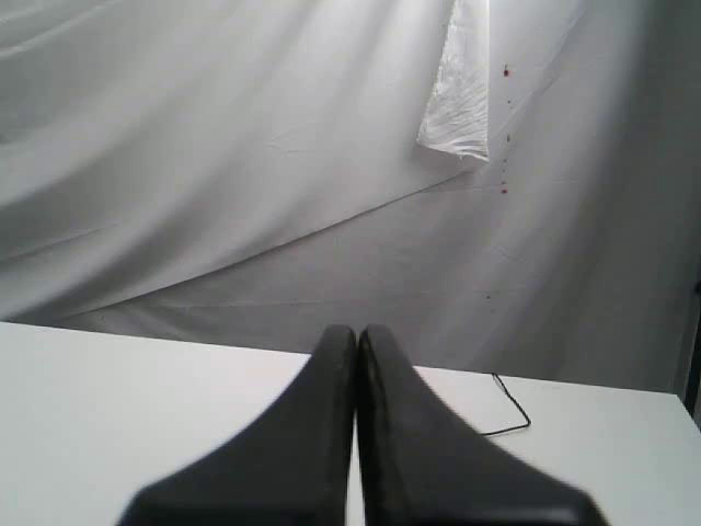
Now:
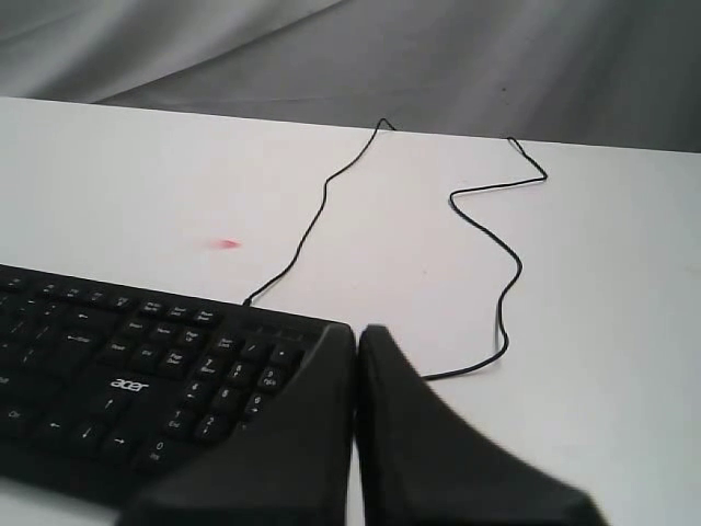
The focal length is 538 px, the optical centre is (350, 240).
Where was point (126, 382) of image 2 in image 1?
out of view
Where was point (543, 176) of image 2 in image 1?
[527, 423]
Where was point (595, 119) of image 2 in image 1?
[577, 327]
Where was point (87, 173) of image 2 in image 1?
[99, 417]
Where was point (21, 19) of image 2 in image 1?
[50, 233]
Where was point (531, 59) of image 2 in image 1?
[511, 274]
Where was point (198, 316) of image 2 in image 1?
out of view
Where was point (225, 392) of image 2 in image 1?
out of view
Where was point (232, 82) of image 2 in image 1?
[238, 288]
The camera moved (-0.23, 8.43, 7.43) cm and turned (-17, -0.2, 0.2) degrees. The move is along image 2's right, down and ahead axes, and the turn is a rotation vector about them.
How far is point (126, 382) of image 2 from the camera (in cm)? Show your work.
Same point in image 1: out of view, so can't triangulate
Depth ≈ 31.4 cm
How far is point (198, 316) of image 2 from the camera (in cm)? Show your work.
Same point in image 1: out of view, so can't triangulate
Depth ≈ 35.6 cm
